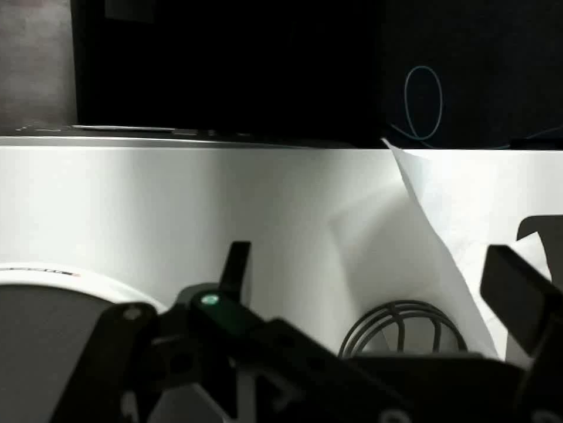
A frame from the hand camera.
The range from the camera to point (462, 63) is 1351 mm.
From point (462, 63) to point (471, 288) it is 1045 mm.
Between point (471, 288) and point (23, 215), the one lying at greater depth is point (471, 288).
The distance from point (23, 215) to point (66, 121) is 888 mm.
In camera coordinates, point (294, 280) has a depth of 493 mm.
